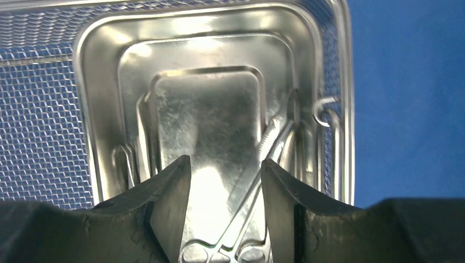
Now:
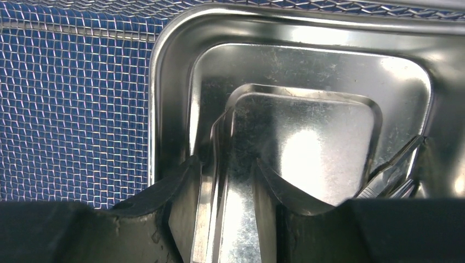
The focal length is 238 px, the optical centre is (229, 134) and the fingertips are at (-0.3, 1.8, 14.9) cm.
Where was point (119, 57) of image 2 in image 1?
[44, 76]
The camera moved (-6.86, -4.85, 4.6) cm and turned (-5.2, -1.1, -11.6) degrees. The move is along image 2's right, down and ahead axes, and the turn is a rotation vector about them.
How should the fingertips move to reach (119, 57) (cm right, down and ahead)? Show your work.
Match in image 1: (44, 76)
Lens distortion: small
With the camera's turn undone = (44, 76) rotated by (5.2, 1.1, 11.6) degrees = (63, 17)
Shift in x = 63 - 119 = -56 px
Pixels from centre = 63 - 229 = -166 px
Depth = (focal length · move right - pixels from centre · move ahead) / shift = (238 · (-6.86) - (-166) · 4.6) / (-56) = (-1632.68 - (-763.6)) / (-56) = -869.08 / (-56) = 15.5 cm
Right of the camera ≈ -7.3 cm
Down from the camera ≈ -5.1 cm
Offset = (right, down, depth) - fingertips = (-7.3, -5.1, 15.5) - (-0.3, 1.8, 14.9) = (-7.0, -6.9, 0.6) cm
Between the fingers? no
